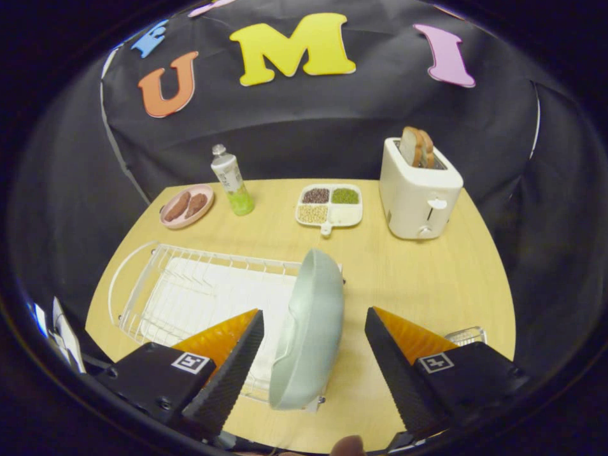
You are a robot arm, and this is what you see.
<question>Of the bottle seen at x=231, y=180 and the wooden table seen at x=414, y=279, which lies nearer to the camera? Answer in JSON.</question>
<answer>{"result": "wooden table"}</answer>
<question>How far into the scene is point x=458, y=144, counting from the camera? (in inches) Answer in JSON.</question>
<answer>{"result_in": 17.8}</answer>
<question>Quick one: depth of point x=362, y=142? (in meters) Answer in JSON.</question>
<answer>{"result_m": 0.554}</answer>
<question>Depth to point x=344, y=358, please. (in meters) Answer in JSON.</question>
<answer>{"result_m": 0.255}</answer>
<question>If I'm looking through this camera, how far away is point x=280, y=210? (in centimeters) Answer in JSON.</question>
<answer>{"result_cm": 54.4}</answer>
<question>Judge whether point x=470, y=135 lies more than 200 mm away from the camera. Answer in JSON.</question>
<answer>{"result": true}</answer>
